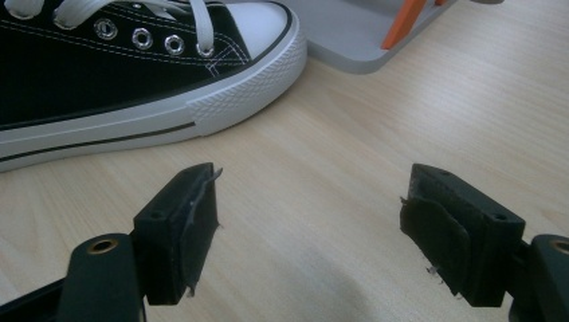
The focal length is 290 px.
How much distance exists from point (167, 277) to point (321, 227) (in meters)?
0.098

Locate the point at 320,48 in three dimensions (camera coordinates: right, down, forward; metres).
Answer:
(0.030, -0.092, 0.240)

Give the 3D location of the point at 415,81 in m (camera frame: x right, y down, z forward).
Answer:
(0.103, -0.063, 0.228)

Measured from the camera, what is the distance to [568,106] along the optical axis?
21.2cm

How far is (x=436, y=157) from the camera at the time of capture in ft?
0.597

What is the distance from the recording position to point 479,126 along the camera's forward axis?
19.9cm

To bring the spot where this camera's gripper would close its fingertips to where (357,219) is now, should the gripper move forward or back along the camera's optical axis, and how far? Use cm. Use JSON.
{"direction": "forward", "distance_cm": 4.3}

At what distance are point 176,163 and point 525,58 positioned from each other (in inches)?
11.69

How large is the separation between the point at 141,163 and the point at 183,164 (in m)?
0.025

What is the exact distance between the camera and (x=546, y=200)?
0.538ft

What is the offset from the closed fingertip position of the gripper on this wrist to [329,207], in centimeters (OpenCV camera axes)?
(1.6, 1.9, 4.7)

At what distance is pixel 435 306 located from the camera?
130 millimetres

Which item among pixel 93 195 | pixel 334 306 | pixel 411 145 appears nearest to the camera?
pixel 334 306

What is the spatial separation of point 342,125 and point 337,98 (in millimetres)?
27

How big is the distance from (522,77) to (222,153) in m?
0.245

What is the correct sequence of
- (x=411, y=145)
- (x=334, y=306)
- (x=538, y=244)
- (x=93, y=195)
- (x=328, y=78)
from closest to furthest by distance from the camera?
(x=538, y=244)
(x=334, y=306)
(x=93, y=195)
(x=411, y=145)
(x=328, y=78)

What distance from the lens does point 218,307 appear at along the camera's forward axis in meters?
0.129

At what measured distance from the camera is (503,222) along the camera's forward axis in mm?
63

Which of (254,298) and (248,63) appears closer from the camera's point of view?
(254,298)

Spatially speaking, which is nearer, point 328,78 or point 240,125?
point 240,125

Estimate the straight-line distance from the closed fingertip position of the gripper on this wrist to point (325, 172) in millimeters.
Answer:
63

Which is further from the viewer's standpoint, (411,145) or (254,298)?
(411,145)

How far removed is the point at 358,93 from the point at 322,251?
12.6 centimetres

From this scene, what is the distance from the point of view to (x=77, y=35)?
13.7 centimetres

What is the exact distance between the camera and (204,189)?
0.084 metres

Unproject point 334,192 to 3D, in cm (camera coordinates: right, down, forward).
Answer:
(2.9, 1.8, 16.6)

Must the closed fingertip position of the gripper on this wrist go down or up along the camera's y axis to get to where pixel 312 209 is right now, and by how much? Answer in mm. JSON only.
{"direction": "down", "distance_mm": 20}
